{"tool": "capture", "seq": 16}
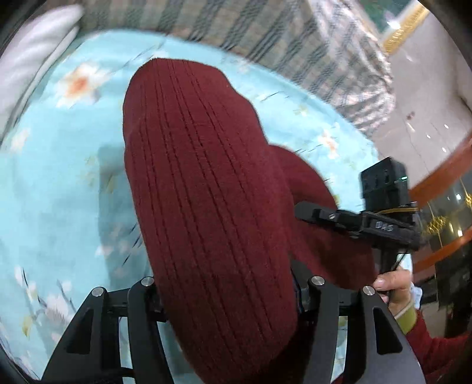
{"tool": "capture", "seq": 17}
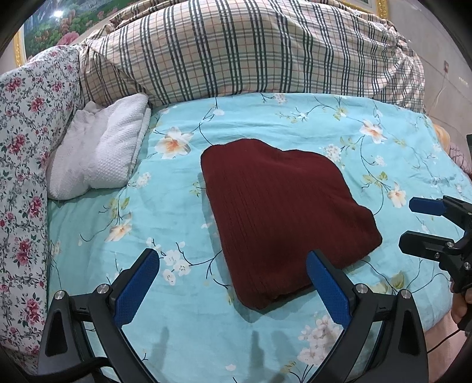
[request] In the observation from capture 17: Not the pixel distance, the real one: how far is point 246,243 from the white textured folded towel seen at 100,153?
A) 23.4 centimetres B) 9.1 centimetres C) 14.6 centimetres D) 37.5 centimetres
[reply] D) 37.5 centimetres
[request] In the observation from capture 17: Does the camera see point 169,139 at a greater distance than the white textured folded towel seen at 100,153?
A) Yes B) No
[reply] A) Yes
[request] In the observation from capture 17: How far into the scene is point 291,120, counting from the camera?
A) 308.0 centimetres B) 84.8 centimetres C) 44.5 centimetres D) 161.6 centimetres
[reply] C) 44.5 centimetres
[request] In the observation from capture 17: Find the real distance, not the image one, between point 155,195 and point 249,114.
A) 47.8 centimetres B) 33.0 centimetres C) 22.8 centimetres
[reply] B) 33.0 centimetres
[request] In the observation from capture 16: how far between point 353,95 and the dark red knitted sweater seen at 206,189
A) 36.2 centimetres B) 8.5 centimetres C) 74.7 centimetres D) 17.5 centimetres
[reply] C) 74.7 centimetres
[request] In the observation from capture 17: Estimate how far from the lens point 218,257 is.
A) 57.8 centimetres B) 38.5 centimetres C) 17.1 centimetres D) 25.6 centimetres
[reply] D) 25.6 centimetres
